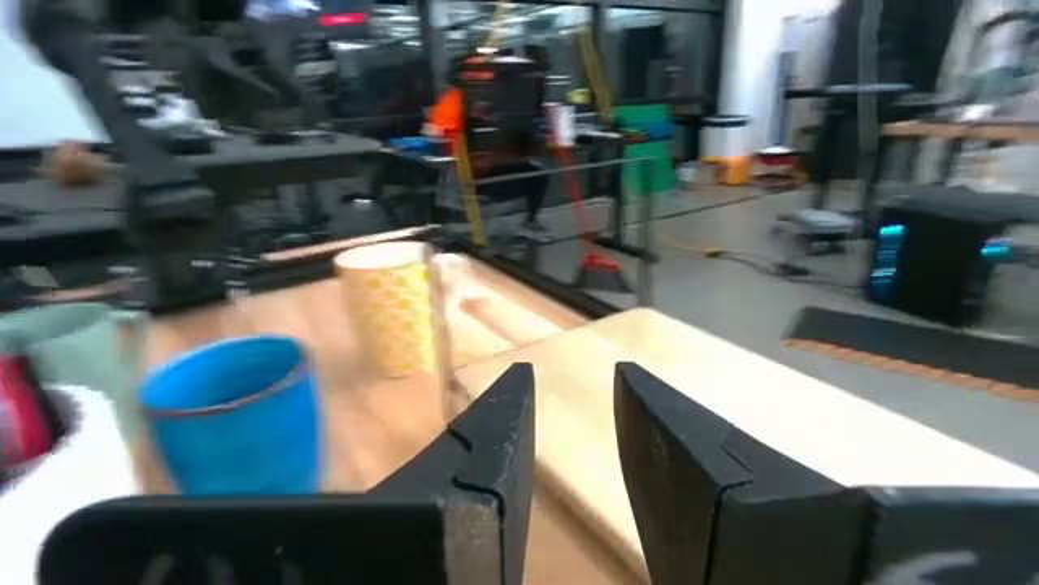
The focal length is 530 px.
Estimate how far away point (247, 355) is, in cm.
32.0
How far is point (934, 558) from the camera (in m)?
0.037
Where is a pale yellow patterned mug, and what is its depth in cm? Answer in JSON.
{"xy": [383, 270], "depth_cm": 42.5}
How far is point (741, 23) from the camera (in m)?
4.313
